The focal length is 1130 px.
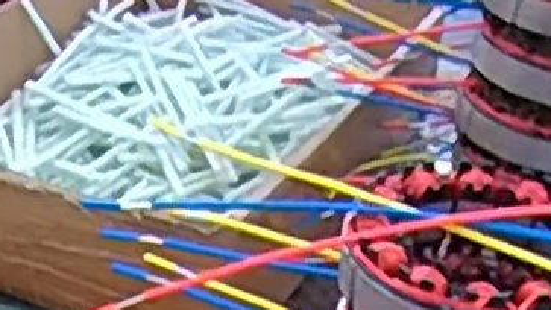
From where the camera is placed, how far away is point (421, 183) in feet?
1.33

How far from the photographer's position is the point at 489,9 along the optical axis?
52.8cm

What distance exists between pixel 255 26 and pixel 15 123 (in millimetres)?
179

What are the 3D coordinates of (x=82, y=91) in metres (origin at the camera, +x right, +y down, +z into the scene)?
(-0.118, -0.039, 0.689)

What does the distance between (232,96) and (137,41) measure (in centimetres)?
8.9

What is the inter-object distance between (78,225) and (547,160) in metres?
0.23

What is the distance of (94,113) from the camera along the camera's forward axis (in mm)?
666

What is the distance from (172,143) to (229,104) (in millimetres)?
53

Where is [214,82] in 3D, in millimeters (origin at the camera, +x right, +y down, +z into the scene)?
(-37, -44, 692)

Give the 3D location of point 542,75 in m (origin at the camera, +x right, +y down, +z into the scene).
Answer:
(0.119, -0.036, 0.526)

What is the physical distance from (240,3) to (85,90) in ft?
0.49

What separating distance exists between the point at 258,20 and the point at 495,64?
0.832ft

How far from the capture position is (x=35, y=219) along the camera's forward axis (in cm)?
54.7

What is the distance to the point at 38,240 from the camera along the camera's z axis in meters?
0.56

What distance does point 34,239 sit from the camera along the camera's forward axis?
55.8 centimetres

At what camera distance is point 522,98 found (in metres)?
0.54

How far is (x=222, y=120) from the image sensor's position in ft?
2.18

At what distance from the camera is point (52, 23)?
2.385 feet
